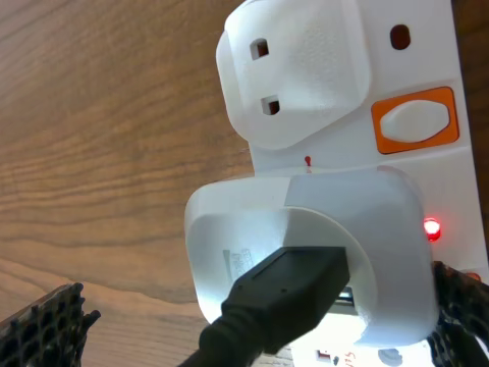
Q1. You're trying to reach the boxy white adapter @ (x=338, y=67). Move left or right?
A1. right

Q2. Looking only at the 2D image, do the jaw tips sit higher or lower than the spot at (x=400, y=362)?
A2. higher

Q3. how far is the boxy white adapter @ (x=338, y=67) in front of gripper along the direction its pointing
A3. 28 millimeters

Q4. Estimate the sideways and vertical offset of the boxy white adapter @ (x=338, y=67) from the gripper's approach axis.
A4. 30 millimeters to the right and 62 millimeters up

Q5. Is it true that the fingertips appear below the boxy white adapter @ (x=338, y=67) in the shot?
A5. yes

